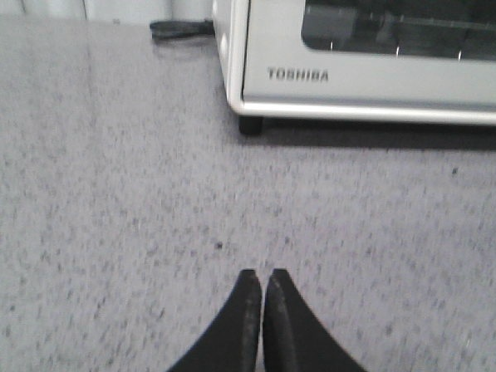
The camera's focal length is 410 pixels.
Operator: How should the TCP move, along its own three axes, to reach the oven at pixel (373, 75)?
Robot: right: 7.4 cm, up: 4.3 cm and forward: 17.9 cm
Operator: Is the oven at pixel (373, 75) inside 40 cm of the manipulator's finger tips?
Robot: yes
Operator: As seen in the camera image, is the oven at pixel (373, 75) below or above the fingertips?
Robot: above
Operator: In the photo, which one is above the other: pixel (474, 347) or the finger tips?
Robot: the finger tips
